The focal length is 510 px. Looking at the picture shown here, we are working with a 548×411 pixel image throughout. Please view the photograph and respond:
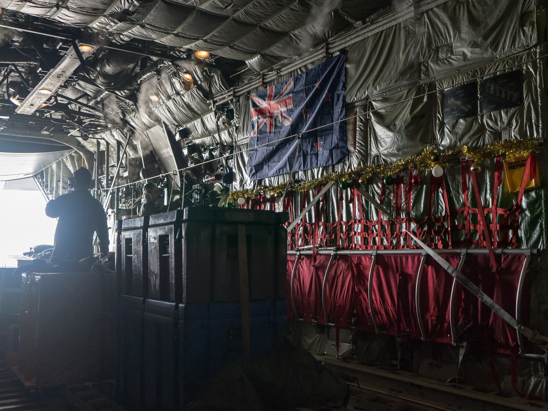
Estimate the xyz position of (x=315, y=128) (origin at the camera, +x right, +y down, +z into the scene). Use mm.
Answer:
(671, -1232, 8130)

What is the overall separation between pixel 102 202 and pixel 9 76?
5.70 meters

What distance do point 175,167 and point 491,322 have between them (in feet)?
29.4

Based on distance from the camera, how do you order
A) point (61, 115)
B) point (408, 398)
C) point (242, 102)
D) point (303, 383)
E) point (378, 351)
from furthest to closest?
point (61, 115), point (242, 102), point (378, 351), point (408, 398), point (303, 383)

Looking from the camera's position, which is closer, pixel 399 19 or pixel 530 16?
pixel 530 16

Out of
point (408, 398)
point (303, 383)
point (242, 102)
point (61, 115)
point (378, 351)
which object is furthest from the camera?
point (61, 115)

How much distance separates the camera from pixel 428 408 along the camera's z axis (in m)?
5.08

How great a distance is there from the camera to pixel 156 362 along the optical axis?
439 centimetres

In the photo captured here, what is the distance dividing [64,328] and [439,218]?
4.57 meters

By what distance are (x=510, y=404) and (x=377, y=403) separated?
1275 millimetres

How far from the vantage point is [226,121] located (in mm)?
10996

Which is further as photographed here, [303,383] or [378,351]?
[378,351]

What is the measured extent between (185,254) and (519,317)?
11.5 feet

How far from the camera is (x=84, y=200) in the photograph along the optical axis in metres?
6.42

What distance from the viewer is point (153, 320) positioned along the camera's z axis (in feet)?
14.7

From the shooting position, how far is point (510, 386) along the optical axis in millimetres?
5393

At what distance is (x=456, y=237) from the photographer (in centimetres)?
615

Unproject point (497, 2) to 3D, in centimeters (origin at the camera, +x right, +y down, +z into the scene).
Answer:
(262, -239, 584)

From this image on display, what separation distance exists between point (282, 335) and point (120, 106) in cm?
1057

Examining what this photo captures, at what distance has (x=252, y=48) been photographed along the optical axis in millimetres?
8857

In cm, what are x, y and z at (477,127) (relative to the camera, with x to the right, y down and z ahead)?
(242, -93, 595)

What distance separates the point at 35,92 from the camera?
36.6 ft
